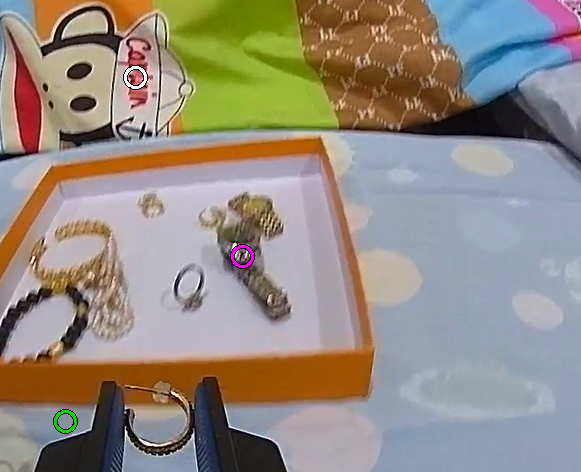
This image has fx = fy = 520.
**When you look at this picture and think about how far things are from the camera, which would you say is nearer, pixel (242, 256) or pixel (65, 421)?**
Pixel (65, 421)

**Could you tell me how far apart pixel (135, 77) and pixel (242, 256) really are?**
312 millimetres

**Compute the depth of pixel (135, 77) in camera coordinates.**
515 millimetres

